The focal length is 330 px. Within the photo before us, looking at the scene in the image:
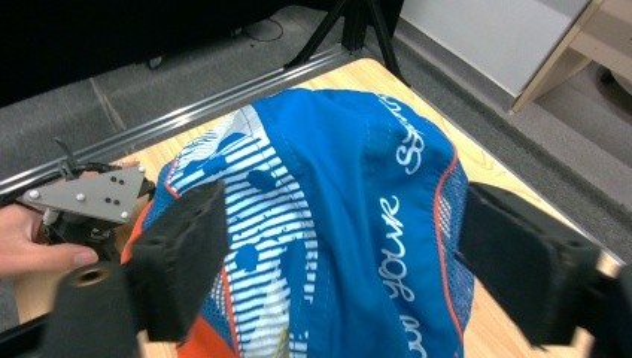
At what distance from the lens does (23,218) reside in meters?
0.289

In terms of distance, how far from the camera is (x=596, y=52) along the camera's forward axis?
3.608 ft

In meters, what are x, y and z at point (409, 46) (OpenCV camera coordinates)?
(0.479, -0.674, 1.652)

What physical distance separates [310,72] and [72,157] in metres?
1.324

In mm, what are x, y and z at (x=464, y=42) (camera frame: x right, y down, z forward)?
(660, -605, 1429)

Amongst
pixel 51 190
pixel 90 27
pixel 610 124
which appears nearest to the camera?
pixel 51 190

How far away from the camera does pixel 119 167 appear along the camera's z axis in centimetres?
30.1

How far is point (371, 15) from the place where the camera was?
1331mm

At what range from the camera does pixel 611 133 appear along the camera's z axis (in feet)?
4.553

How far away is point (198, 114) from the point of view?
1327mm

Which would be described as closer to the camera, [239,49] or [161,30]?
[161,30]

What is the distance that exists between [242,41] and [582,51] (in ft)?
4.619

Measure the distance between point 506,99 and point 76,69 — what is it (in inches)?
68.27

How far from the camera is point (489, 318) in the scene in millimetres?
353

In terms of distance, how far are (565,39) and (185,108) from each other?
1.440m

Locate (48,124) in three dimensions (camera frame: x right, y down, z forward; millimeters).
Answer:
(-1025, -208, 1234)

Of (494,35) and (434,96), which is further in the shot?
(434,96)

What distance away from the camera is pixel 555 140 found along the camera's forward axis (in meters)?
1.346

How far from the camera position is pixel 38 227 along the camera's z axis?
296 mm

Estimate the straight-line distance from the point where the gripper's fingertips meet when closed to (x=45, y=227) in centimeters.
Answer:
30.3

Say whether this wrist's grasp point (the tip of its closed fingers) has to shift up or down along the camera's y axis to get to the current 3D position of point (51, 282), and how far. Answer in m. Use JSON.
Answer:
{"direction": "down", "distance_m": 0.108}

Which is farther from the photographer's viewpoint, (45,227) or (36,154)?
(36,154)

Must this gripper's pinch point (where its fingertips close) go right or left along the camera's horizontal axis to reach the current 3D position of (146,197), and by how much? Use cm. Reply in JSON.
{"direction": "left", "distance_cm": 21.7}

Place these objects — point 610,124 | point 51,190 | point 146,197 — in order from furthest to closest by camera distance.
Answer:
point 610,124
point 146,197
point 51,190

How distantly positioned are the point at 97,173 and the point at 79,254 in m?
0.073

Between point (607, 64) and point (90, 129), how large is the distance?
6.144 ft

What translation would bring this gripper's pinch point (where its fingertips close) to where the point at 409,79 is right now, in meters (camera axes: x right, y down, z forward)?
(0.442, -0.483, 1.444)
